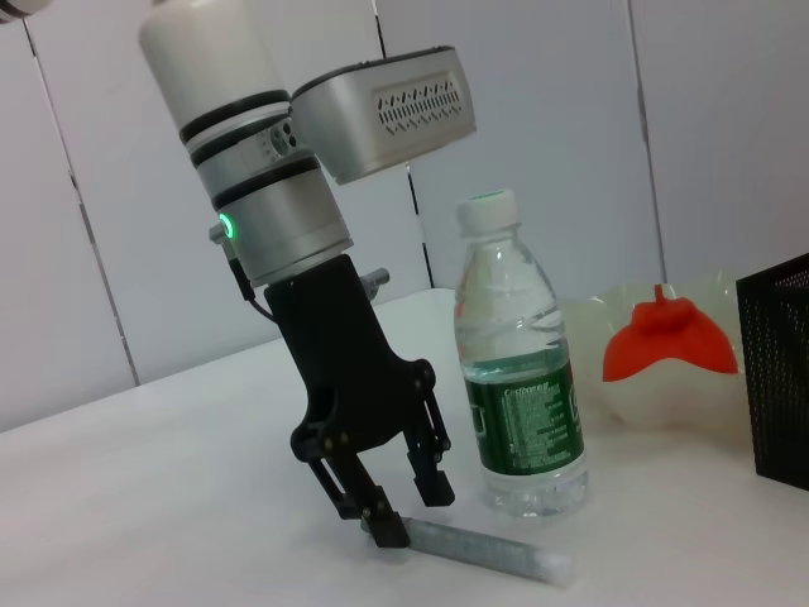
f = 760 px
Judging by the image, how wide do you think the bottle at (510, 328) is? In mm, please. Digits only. 58
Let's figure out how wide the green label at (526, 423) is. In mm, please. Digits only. 57
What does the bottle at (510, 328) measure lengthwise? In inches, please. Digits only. 7.1
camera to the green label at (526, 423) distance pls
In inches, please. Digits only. 16.2
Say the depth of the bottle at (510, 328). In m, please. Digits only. 0.405
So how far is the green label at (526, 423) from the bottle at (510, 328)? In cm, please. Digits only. 5.3
